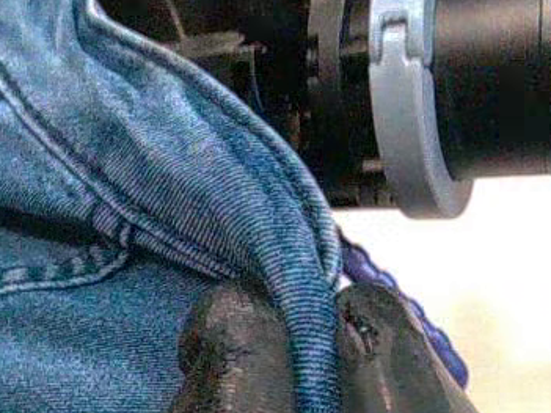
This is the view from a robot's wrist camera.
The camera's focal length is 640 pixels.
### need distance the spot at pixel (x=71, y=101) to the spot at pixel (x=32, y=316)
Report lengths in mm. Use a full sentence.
The distance of the spot at pixel (x=71, y=101) from the spot at pixel (x=32, y=316) is about 43 mm.

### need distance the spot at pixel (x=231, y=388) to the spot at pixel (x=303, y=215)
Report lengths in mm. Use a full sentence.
The distance of the spot at pixel (x=231, y=388) from the spot at pixel (x=303, y=215) is about 40 mm.

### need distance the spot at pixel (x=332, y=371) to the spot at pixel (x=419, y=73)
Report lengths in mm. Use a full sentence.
The distance of the spot at pixel (x=332, y=371) from the spot at pixel (x=419, y=73) is about 68 mm.

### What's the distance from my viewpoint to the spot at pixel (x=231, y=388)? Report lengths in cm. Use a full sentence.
The camera is separated from the spot at pixel (x=231, y=388) by 6.6 cm.

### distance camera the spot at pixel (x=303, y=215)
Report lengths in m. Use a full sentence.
The distance from the camera to the spot at pixel (x=303, y=215) is 0.101 m.

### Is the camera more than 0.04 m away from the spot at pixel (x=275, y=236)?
yes

